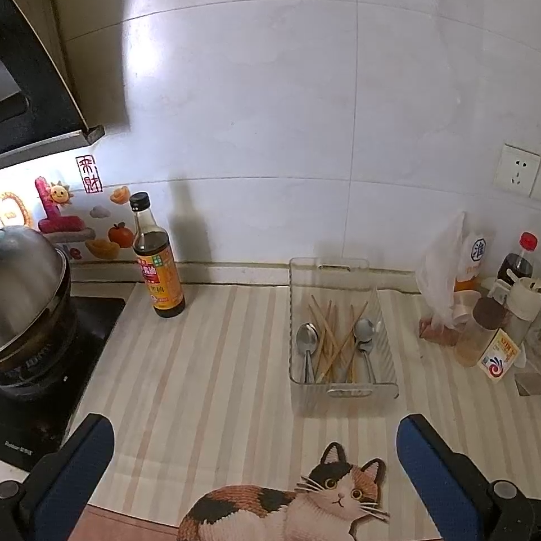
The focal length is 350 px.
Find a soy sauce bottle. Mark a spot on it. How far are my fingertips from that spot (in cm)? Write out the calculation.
Where the fingertips would meet: at (252, 405), depth ≈ 13.1 cm
Soy sauce bottle: at (152, 247), depth ≈ 54.1 cm
Ahead = object depth - fingertip depth = 54.1 - 13.1 = 41.0 cm
Right of the fingertips ≈ -16.6 cm
Down from the fingertips ≈ -14.6 cm
Distance = sqrt(ahead^2 + right^2 + down^2) = sqrt(41.0^2 + (-16.6)^2 + (-14.6)^2) = 46.6 cm
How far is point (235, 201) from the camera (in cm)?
58.1
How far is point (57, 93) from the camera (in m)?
0.347
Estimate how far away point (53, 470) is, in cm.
7.1
